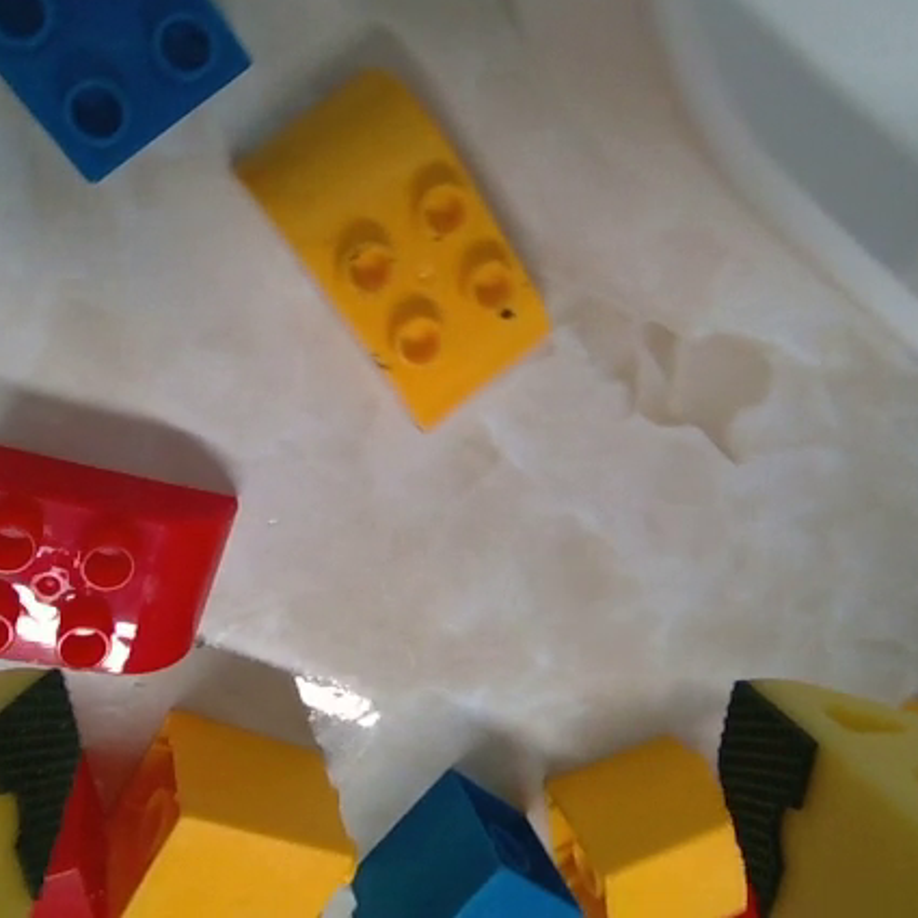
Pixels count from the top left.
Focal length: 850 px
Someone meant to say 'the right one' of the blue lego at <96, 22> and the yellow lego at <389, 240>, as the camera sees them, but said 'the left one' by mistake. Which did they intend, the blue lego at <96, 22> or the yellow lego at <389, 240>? The yellow lego
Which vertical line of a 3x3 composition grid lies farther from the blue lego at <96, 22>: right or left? Right
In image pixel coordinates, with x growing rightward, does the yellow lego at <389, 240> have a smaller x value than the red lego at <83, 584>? No
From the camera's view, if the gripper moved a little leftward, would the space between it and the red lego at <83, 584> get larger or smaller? Smaller
